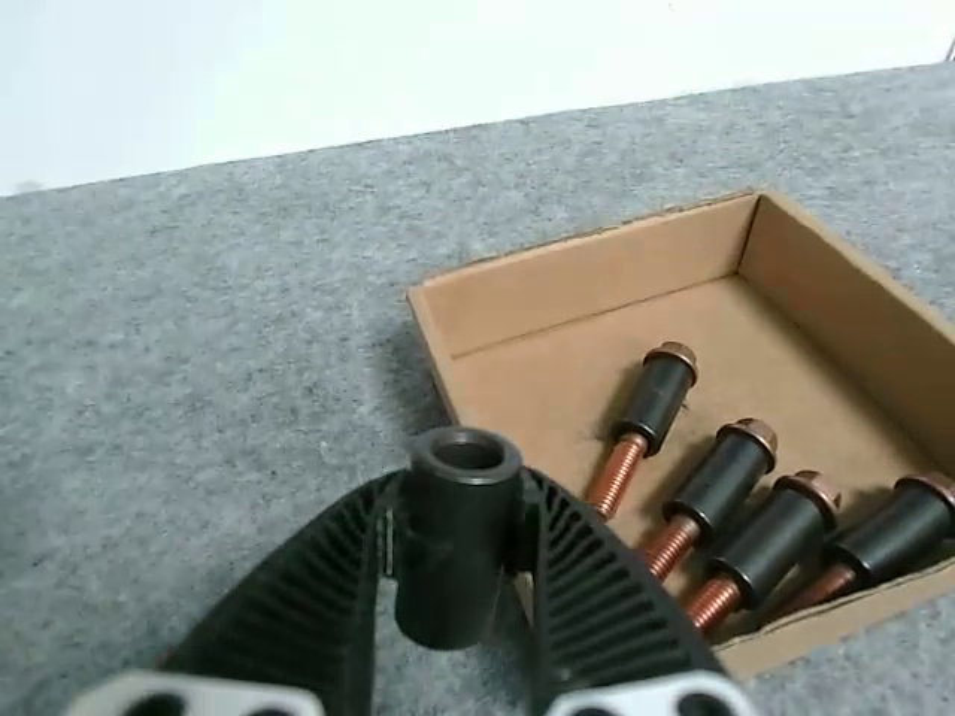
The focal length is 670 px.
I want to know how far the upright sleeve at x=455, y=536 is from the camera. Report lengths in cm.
11.2 centimetres.
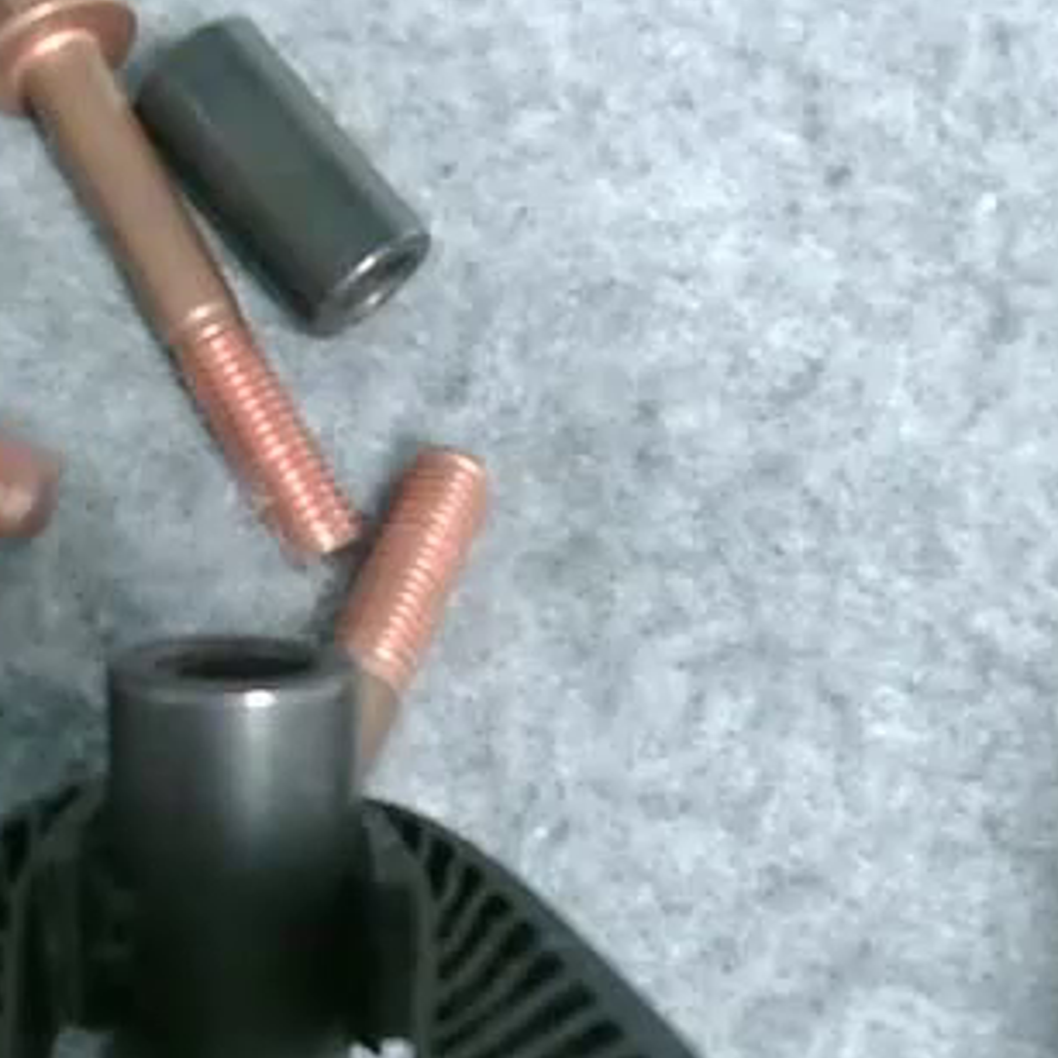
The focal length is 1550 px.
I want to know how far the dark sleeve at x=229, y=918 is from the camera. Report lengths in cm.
11.2 centimetres.
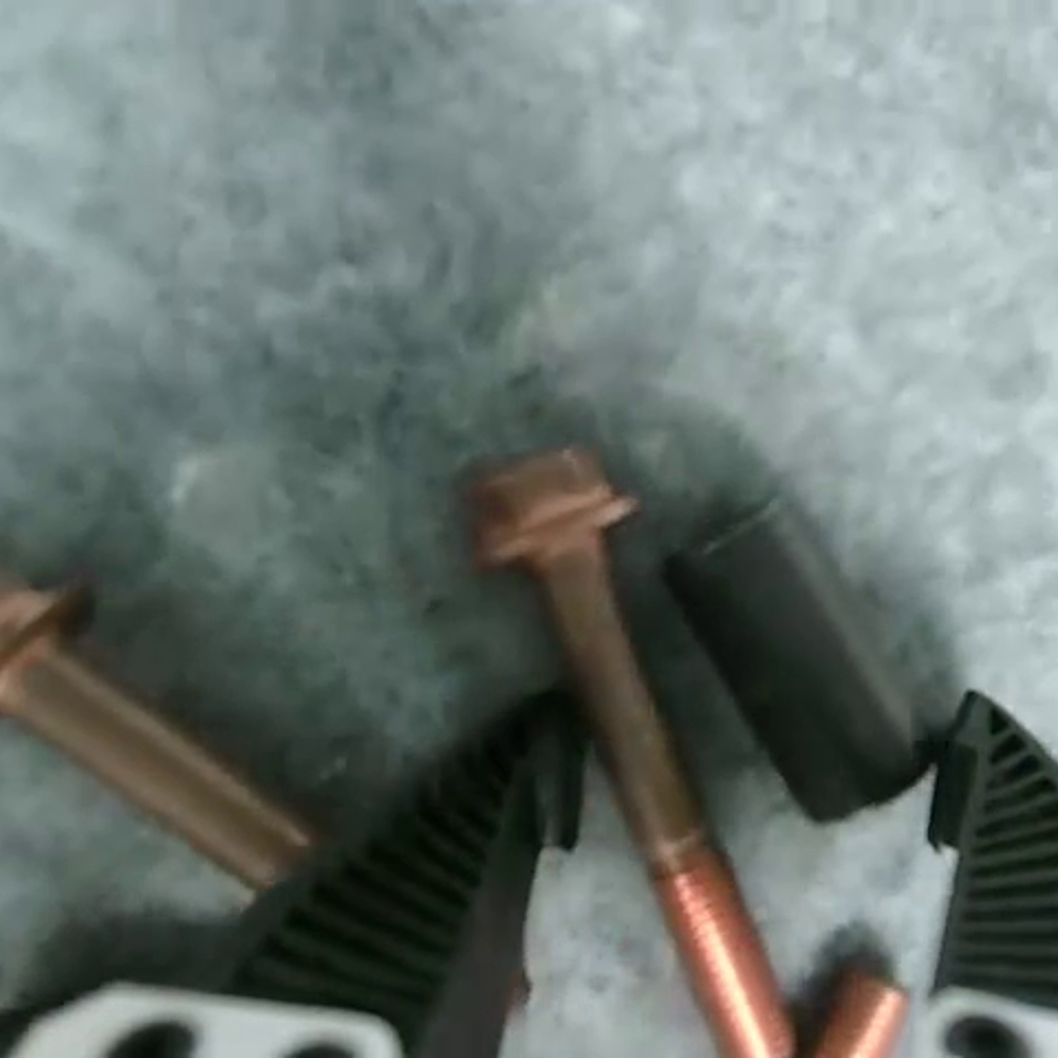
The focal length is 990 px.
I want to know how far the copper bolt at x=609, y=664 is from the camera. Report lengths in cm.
10.8 centimetres.
